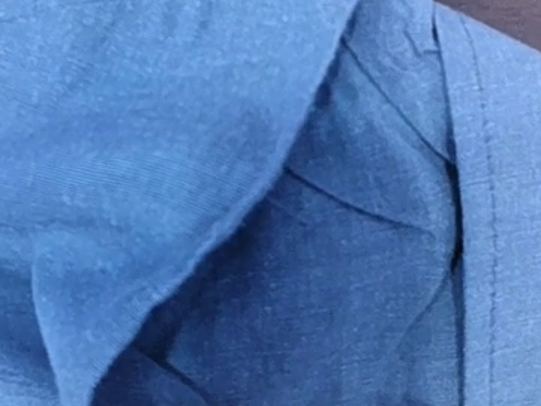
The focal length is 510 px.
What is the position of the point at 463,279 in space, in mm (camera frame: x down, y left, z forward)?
(16, -41, 102)

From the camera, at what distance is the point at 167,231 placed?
0.328 ft

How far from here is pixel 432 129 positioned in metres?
0.10

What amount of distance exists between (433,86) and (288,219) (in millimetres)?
43

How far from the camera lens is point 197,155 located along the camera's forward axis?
0.10 m

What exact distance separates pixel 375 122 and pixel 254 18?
3.3 centimetres

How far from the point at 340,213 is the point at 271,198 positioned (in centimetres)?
1.4

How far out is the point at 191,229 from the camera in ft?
0.33

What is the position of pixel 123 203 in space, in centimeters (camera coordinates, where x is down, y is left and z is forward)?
(0.0, 3.0, 10.0)

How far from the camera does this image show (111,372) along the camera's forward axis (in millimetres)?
99

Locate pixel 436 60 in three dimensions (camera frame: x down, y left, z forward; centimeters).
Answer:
(-3.1, -3.7, 10.5)

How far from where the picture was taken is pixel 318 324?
10.3 cm

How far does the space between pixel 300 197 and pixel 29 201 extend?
0.06 m

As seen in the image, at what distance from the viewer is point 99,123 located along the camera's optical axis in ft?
0.33

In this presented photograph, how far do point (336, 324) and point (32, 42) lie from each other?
9.1cm

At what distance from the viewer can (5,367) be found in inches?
3.89

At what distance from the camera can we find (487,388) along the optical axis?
0.320 ft

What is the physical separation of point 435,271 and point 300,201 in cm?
3.2
